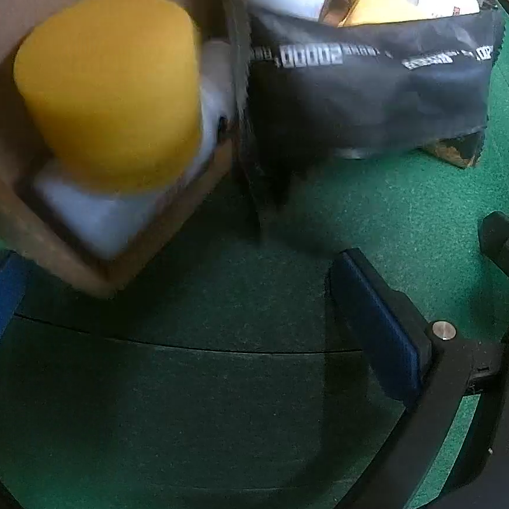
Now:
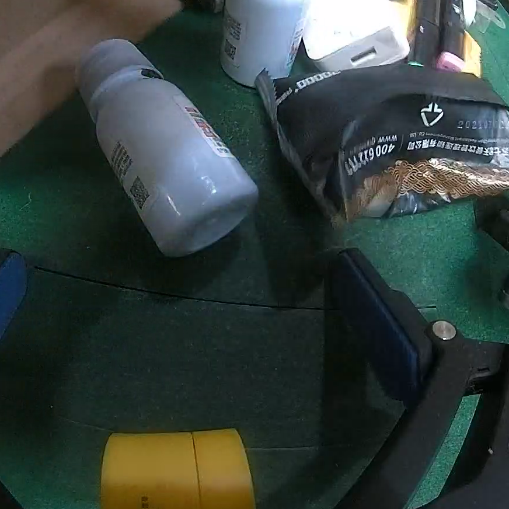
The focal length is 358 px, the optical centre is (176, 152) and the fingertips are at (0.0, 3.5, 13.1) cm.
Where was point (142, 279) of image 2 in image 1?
[133, 329]
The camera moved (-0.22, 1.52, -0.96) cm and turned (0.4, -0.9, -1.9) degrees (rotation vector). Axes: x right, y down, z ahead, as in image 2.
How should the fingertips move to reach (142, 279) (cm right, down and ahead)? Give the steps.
Same point in image 1: (133, 329)
Lens distortion: too large to triangulate
Estimated depth: about 11.5 cm
Right of the camera: about -1.2 cm
Down from the camera: about 4.3 cm
From the fingertips = (right, down, depth) - fingertips = (-1.2, 4.3, 11.5) - (0.0, 3.5, 13.1) = (-1.2, 0.8, -1.6) cm
Would closing now pinch that exact spot? yes
